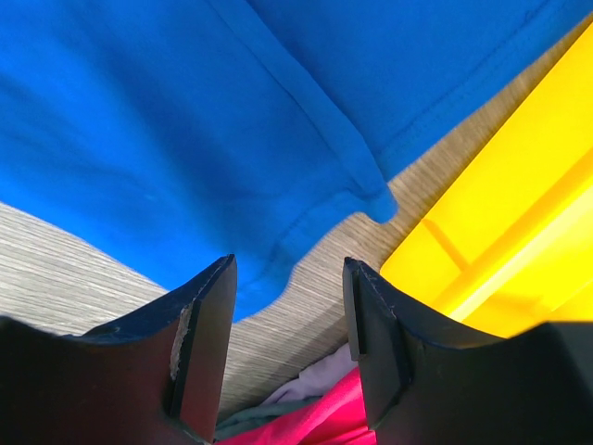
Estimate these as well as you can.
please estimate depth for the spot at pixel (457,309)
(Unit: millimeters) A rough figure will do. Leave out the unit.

163

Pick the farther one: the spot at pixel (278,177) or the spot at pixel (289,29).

spot at pixel (278,177)

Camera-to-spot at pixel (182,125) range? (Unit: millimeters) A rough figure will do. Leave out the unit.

139

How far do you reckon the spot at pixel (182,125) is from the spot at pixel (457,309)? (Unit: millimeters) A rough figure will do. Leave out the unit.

141

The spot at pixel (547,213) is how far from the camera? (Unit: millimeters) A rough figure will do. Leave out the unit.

140

